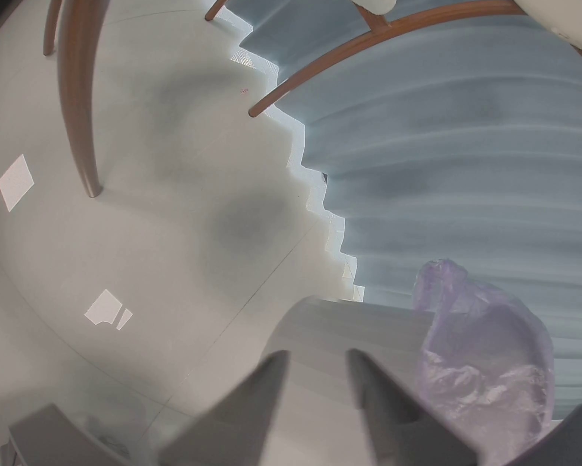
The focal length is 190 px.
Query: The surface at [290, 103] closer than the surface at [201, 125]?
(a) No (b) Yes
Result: (a) No
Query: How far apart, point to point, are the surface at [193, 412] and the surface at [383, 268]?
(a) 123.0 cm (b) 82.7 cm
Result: (b) 82.7 cm
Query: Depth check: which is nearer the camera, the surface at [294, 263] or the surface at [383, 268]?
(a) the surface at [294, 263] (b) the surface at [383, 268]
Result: (a) the surface at [294, 263]
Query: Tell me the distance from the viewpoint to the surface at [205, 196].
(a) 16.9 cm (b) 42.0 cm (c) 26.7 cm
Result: (b) 42.0 cm
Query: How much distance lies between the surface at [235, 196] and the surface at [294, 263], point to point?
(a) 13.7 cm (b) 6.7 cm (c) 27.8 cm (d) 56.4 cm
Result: (c) 27.8 cm
